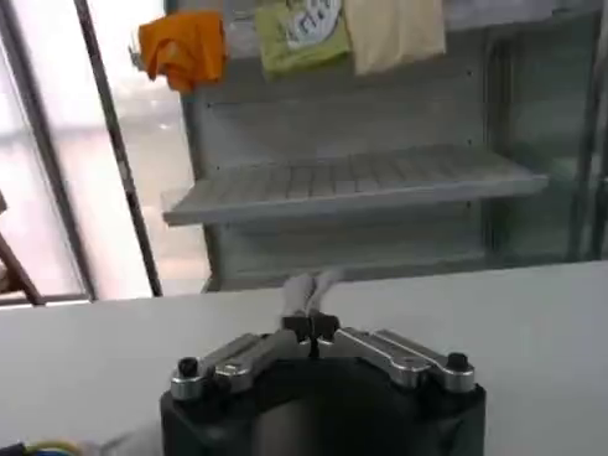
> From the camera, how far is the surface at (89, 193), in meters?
1.663
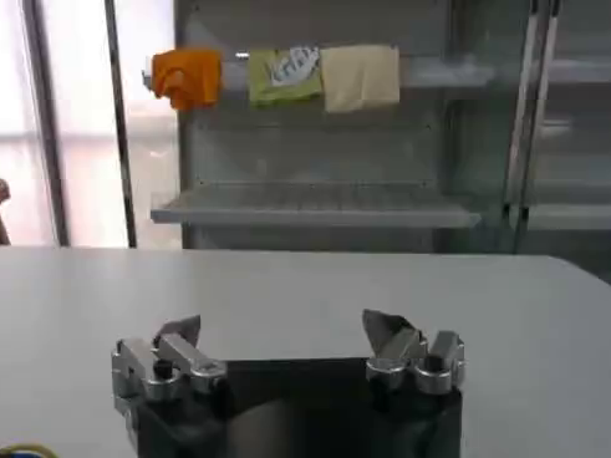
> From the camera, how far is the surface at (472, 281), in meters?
0.501
